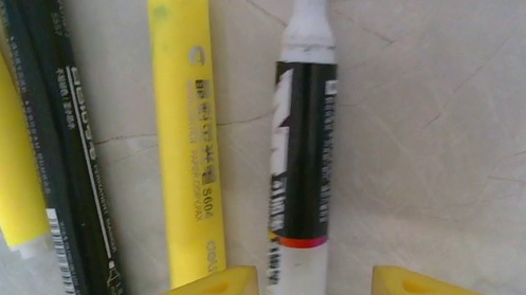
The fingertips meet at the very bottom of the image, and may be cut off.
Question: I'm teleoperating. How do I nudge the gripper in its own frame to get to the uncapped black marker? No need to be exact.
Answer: 0 centimeters to the left / 3 centimeters up / 2 centimeters forward.

